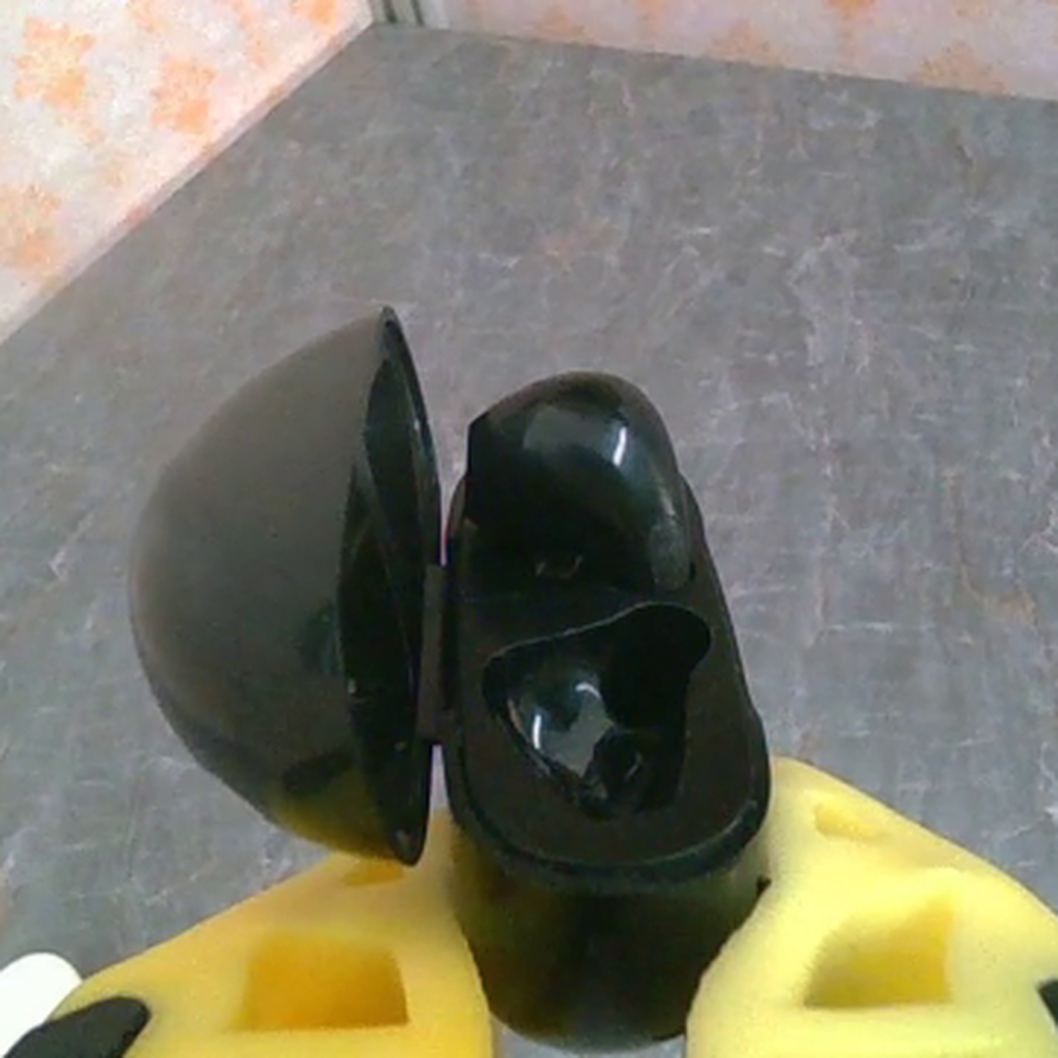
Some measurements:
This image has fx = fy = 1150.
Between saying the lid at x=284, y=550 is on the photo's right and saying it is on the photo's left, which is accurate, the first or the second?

the second

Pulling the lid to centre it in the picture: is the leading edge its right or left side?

right

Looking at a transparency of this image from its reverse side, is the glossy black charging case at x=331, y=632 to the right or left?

right

